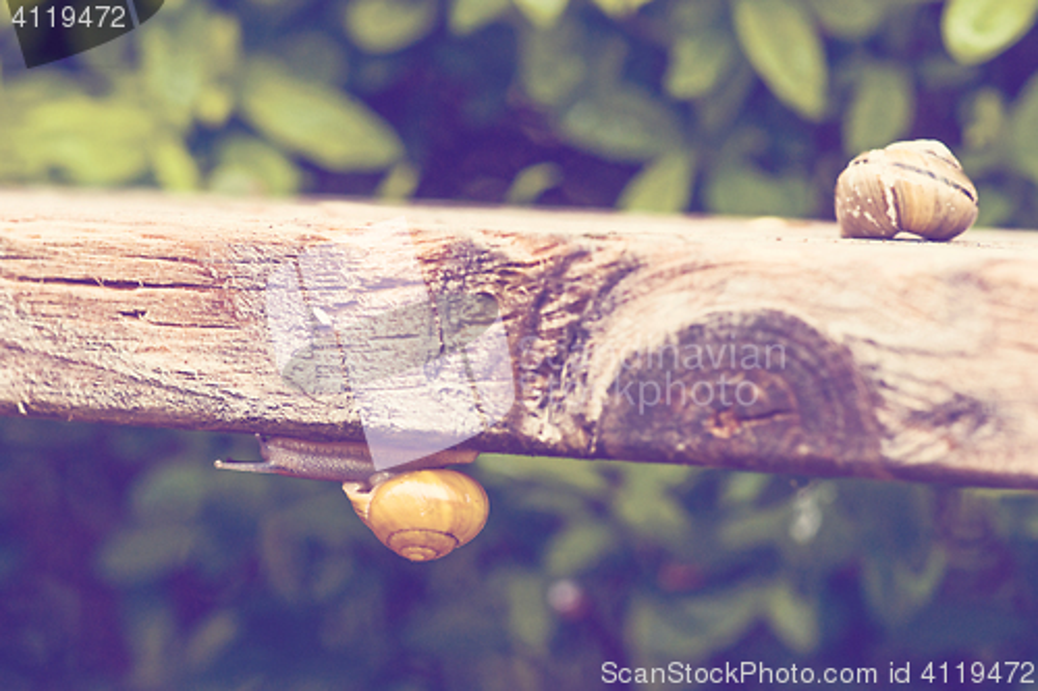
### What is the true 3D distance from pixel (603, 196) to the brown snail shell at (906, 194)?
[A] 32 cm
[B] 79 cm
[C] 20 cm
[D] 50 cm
[C] 20 cm

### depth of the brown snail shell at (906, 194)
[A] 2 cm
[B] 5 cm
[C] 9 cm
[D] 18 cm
[D] 18 cm

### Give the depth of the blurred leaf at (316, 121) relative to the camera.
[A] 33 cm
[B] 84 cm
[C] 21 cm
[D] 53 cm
[A] 33 cm

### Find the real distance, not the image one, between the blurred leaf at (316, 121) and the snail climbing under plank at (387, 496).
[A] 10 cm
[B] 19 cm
[B] 19 cm

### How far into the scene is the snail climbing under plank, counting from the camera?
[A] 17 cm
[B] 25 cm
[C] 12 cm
[A] 17 cm

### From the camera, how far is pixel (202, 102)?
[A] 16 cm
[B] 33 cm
[B] 33 cm

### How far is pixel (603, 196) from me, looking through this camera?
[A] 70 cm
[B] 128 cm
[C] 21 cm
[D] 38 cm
[D] 38 cm

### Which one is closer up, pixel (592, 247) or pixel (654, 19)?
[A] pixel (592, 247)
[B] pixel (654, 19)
[A] pixel (592, 247)

